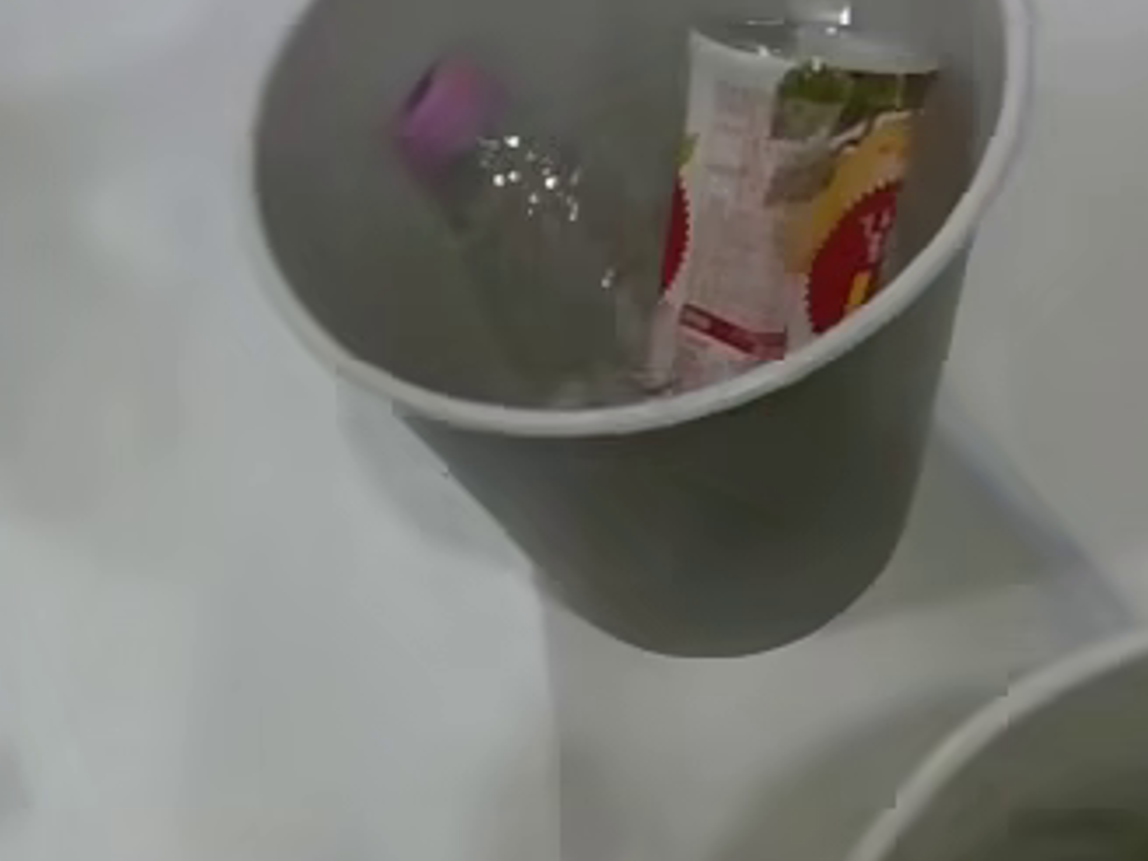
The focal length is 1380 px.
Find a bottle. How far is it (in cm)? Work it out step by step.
Pixel: (810, 75)
Edges: (691, 60), (927, 90)
Apparent size = sqrt((927 - 691)^2 + (90 - 60)^2) = 238 px
Physical size: about 6.2 cm
Depth = focal length * physical size / apparent size = 1380 * 6.2 / 238 = 35.9 cm
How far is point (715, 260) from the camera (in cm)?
38.1
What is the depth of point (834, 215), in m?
0.366
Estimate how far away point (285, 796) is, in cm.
55.0
